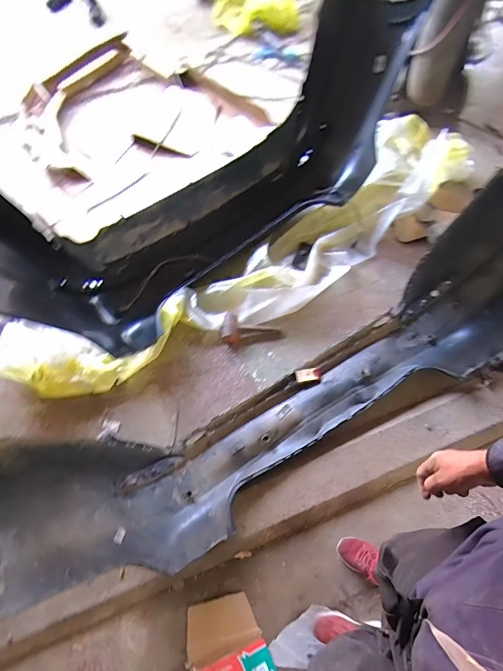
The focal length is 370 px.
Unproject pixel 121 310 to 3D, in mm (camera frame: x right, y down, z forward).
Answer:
(-545, -79, 1714)

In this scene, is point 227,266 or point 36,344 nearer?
point 36,344

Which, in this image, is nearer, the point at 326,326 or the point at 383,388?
the point at 383,388

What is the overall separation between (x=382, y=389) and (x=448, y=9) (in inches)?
72.72

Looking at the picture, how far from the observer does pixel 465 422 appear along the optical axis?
4.614 ft

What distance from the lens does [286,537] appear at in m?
1.27

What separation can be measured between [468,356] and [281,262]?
992 mm

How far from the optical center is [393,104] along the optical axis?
2.38 metres

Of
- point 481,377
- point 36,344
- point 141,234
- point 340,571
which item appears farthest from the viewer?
point 141,234

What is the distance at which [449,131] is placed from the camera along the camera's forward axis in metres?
2.21

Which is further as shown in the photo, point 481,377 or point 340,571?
point 481,377

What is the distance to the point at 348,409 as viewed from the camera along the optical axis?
1489 millimetres

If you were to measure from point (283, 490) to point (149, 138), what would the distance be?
219.6cm

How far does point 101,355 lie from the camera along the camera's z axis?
1739 millimetres

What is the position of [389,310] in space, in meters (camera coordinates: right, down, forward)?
(0.634, -0.095, 1.710)

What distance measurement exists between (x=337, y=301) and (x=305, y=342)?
242mm

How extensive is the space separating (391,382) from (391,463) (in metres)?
0.35

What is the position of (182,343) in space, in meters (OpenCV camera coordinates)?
(-0.305, 0.063, 1.776)

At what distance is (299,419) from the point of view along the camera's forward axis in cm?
148.7

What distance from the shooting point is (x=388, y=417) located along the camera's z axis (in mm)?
1471

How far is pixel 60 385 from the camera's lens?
168.6cm

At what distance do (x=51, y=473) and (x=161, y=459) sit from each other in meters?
0.40

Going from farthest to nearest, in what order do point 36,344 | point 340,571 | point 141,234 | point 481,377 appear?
point 141,234
point 36,344
point 481,377
point 340,571
